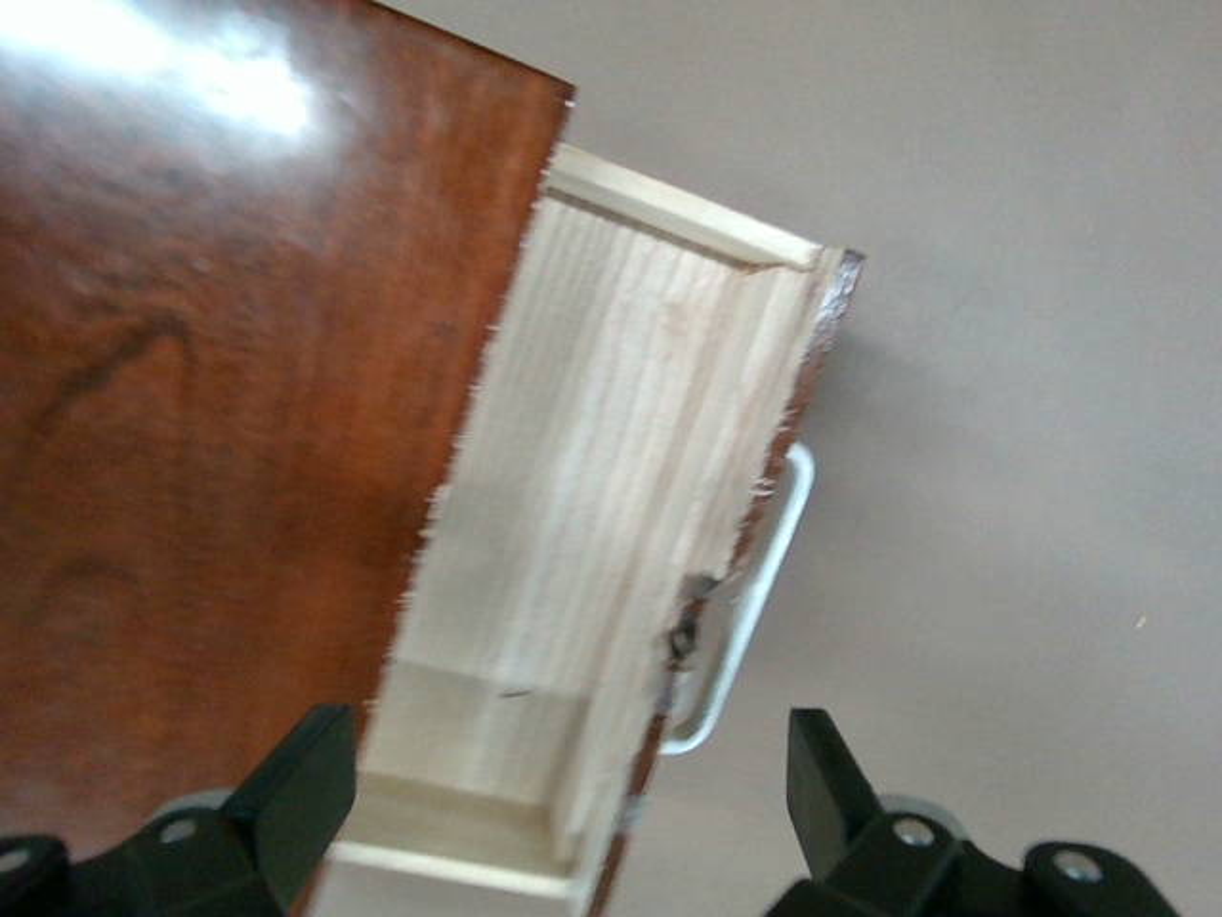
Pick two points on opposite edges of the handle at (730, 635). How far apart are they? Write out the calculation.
Physical size ≈ 15.9 cm
Edges: (680, 753), (809, 453)
Apparent size = √((809 − 680)² + (753 − 453)²) = 327 px
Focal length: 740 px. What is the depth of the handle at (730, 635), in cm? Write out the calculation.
Depth = focal length × physical size / apparent size = 740 × 15.9 / 327 = 36.0 cm
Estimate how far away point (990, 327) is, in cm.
49.0
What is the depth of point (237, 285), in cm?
23.9
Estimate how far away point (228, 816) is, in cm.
11.3
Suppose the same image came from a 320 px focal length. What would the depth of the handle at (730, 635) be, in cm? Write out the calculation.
Depth = focal length × physical size / apparent size = 320 × 15.9 / 327 = 15.6 cm
